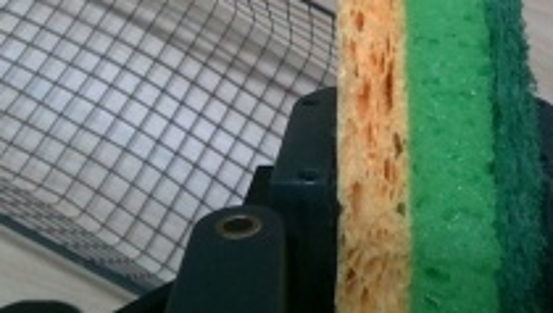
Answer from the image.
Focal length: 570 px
<question>Distance of pixel (40,98) from the lens?
A) 21.4 centimeters
B) 33.2 centimeters</question>
<answer>B</answer>
<question>Looking at this photo, would you say pixel (51,164) is nearer to the camera than the sponge at pixel (435,164)?
A) No
B) Yes</question>
<answer>A</answer>
<question>Does pixel (377,182) lie farther from the camera than pixel (106,138)?
A) No
B) Yes</question>
<answer>A</answer>
<question>In this picture, how far from the camera is pixel (448,3)?
A) 24.6 centimeters
B) 7.8 centimeters
C) 13.8 centimeters</question>
<answer>B</answer>
